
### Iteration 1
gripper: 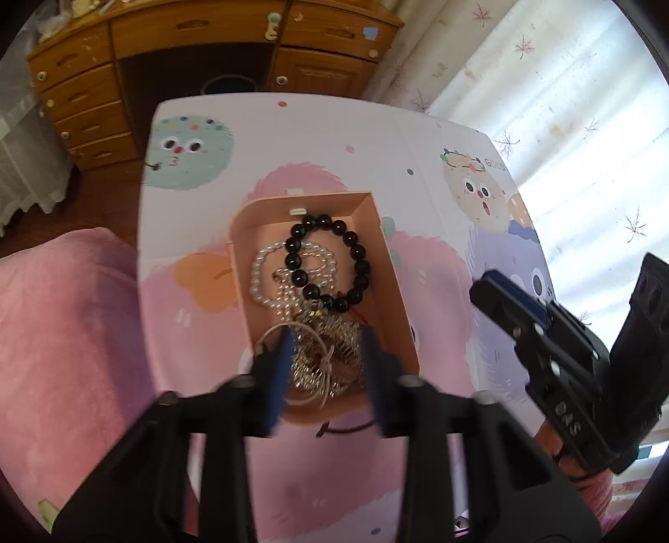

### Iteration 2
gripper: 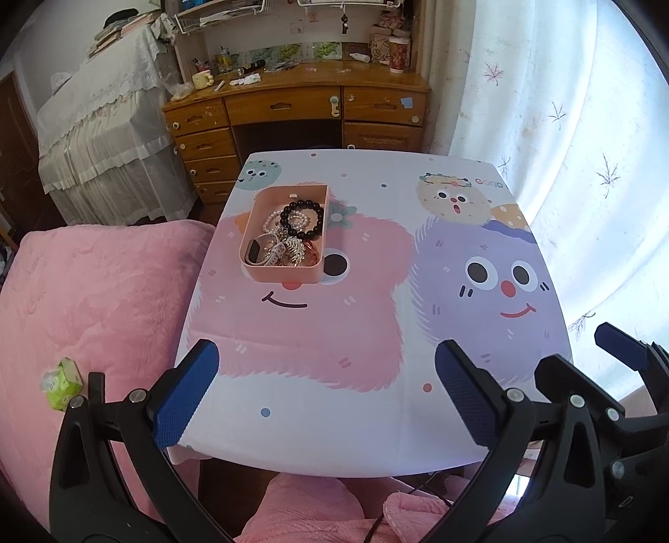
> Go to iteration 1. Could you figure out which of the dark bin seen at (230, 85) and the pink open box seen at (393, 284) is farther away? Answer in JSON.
{"result": "dark bin"}
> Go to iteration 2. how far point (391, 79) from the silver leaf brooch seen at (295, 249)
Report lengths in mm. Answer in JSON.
{"result_mm": 898}
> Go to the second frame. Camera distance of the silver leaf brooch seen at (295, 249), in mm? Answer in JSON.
{"result_mm": 419}
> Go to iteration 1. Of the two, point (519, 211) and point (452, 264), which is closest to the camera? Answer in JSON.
{"result": "point (452, 264)"}
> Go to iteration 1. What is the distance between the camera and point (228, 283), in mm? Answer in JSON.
{"result_mm": 215}
